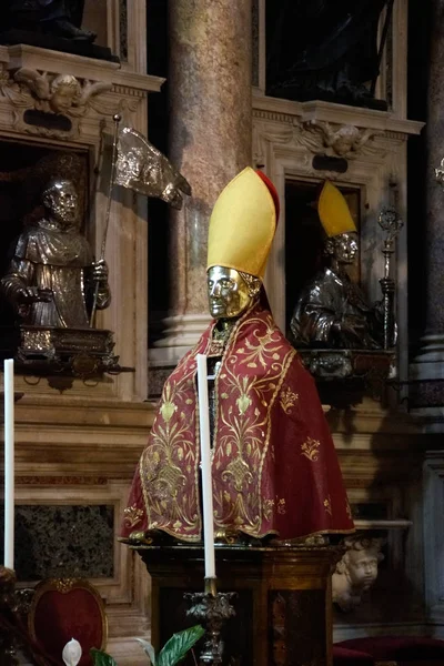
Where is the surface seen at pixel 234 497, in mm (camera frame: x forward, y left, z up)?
(7273, -55, -710)

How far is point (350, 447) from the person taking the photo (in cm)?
1094

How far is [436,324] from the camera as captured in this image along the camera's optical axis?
11.8 meters

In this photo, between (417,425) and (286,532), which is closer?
(286,532)

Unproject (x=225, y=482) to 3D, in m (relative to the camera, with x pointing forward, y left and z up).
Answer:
(7.32, -0.02, -0.65)

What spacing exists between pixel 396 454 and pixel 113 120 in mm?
3031

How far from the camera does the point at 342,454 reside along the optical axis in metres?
10.9

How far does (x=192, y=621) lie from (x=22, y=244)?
3.00 metres

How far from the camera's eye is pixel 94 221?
9.93 metres

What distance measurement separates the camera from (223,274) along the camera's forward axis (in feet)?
24.7

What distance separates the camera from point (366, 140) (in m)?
11.5

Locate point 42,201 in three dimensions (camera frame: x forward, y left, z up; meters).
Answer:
(9.63, 1.02, 0.75)

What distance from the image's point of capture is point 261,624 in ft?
22.9

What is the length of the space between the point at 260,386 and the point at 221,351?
0.95ft

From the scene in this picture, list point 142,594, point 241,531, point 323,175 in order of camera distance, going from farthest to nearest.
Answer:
point 323,175 > point 142,594 > point 241,531

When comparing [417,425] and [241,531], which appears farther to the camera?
[417,425]

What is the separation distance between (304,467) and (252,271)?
0.94 metres

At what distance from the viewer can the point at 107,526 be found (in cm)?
957

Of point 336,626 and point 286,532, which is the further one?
point 336,626

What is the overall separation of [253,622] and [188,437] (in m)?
0.91

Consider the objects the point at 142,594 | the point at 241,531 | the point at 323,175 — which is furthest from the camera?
the point at 323,175

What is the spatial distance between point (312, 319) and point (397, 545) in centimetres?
172

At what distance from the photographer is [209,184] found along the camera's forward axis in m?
9.99
